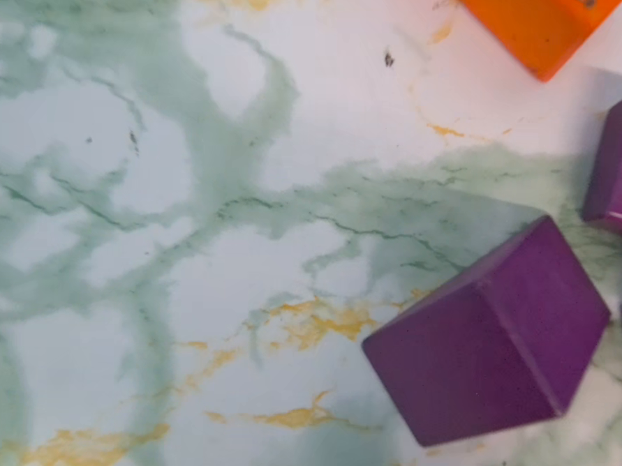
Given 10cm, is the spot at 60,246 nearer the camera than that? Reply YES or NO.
NO
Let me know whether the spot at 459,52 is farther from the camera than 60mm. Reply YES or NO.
YES
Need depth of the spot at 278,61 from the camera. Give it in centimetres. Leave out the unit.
12.7
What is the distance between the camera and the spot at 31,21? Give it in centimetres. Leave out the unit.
13.6
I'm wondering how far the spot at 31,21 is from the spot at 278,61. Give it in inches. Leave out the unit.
2.7
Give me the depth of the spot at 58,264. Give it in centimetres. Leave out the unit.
13.0
